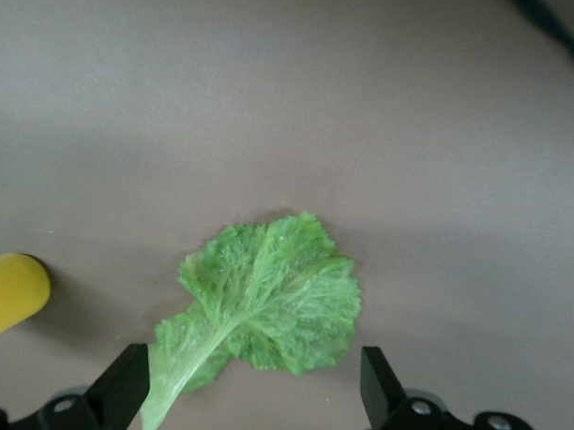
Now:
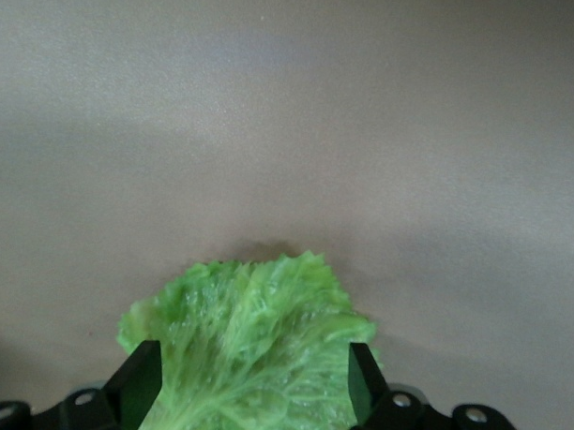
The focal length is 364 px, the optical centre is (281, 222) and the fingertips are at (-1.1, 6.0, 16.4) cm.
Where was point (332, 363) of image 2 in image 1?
[325, 289]
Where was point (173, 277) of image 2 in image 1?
[211, 238]
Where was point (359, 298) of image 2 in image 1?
[343, 245]
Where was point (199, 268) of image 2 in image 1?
[230, 230]
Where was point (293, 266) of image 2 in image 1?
[295, 222]
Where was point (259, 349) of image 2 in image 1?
[275, 279]
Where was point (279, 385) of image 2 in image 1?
[289, 306]
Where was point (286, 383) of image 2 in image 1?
[294, 305]
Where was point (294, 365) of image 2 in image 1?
[300, 292]
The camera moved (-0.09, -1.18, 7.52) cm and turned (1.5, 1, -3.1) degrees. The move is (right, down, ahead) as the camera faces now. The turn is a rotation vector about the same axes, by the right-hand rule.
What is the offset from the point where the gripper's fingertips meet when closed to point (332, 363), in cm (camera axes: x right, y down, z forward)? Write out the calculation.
Match in image 1: (325, 289)
Lens distortion: small
Without the rotation = (325, 289) rotated by (-1.5, -1, 3.1) degrees = (315, 301)
Parallax in y = 301 - 363 = -62 px
Pixels from centre = 301 - 222 = 79 px
Depth = (focal length * move down - pixels from centre * move ahead) / parallax = (364 * (-1.18) - 79 * 7.52) / (-62) = (-429.52 - 594.08) / (-62) = -1023.6 / (-62) = 16.5 cm
Right of the camera = (x - centre x) * depth / focal length = (332 - 281) * 16.5 / 364 = 2.3 cm
Down from the camera = (y - centre y) * depth / focal length = (363 - 222) * 16.5 / 364 = 6.4 cm
Offset = (right, down, depth) - fingertips = (2.3, 6.4, 16.5) - (-1.1, 6.0, 16.4) = (3.4, 0.4, 0.1) cm
Would the fingertips close on that exact spot? maybe
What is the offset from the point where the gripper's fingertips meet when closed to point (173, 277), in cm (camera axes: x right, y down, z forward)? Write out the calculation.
Match in image 1: (211, 238)
Lens distortion: small
Without the rotation = (211, 238) rotated by (-1.5, -1, 3.1) degrees = (203, 244)
Parallax in y = 244 - 277 = -33 px
Pixels from centre = 244 - 222 = 22 px
Depth = (focal length * move down - pixels from centre * move ahead) / parallax = (364 * (-1.18) - 22 * 7.52) / (-33) = (-429.52 - 165.44) / (-33) = -594.96 / (-33) = 18.0 cm
Right of the camera = (x - centre x) * depth / focal length = (173 - 281) * 18.0 / 364 = -5.3 cm
Down from the camera = (y - centre y) * depth / focal length = (277 - 222) * 18.0 / 364 = 2.7 cm
Offset = (right, down, depth) - fingertips = (-5.3, 2.7, 18.0) - (-1.1, 6.0, 16.4) = (-4.2, -3.3, 1.6) cm
Would the fingertips close on that exact spot? no
